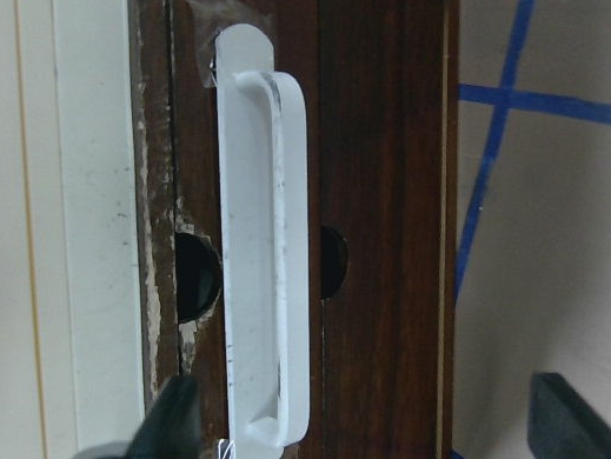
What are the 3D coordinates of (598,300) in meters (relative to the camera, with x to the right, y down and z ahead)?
(0.160, 0.039, 0.294)

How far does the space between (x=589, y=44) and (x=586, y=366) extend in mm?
175

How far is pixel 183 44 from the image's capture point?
9.28 inches

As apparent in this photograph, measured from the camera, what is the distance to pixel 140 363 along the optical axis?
0.235 meters

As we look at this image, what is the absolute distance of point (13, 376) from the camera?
212 millimetres

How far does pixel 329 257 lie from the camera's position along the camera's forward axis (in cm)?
29.3

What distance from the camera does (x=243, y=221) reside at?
9.73 inches

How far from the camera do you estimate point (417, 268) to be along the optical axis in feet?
1.106

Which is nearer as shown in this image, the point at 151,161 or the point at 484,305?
the point at 151,161

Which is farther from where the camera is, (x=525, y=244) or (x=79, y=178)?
(x=525, y=244)

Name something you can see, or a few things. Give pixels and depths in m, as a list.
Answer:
- long white bar handle (260,272): 0.250 m

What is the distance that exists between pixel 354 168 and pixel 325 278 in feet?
0.204

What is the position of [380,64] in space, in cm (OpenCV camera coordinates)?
(4.2, -9.2, 31.0)

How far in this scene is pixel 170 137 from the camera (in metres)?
0.233

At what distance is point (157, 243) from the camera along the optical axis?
0.229 m

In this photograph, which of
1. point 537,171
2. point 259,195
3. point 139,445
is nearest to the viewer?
point 139,445

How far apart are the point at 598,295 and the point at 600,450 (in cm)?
21.6

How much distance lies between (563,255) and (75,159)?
0.838 ft
